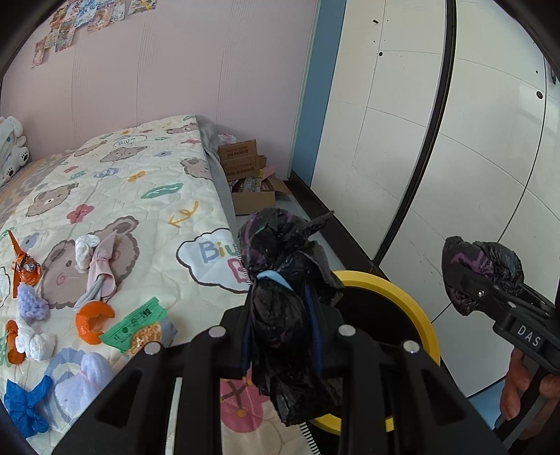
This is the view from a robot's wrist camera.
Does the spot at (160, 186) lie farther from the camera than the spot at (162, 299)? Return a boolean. True
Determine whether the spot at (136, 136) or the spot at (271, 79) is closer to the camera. spot at (136, 136)
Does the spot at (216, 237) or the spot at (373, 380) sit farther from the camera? spot at (216, 237)
